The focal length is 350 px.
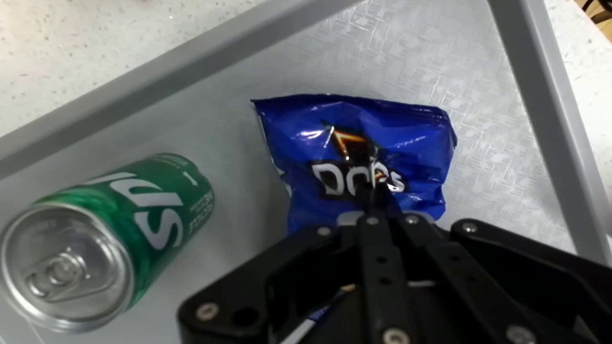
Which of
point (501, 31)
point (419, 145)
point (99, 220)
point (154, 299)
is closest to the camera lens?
point (99, 220)

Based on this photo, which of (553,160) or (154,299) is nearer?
(553,160)

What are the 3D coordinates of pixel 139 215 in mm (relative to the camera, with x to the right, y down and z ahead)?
(-70, 18, 146)

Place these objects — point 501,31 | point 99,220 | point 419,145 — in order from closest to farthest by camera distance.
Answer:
point 99,220
point 419,145
point 501,31

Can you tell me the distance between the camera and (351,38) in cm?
21.7

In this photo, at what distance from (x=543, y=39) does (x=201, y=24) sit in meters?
0.206

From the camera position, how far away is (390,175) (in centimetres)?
16.7

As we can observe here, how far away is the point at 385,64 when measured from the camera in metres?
0.220

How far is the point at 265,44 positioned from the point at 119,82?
0.310ft

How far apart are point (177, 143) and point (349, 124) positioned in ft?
0.406

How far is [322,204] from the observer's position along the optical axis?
17.3cm

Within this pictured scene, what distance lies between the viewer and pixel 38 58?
0.220 metres

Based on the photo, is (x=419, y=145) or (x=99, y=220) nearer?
(x=99, y=220)

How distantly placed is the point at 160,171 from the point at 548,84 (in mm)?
235

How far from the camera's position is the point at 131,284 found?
0.136 m

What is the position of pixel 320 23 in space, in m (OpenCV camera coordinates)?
(0.007, -0.091, 0.215)

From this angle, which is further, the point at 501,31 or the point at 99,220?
the point at 501,31

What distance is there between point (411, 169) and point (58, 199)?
14.8cm

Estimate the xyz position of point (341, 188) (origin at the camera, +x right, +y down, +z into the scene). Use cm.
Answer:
(1.6, 0.8, 16.7)

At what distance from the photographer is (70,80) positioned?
0.731 feet

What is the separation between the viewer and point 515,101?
22.3 cm

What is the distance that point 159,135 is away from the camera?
0.750 ft

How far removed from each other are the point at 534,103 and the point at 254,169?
0.183 metres
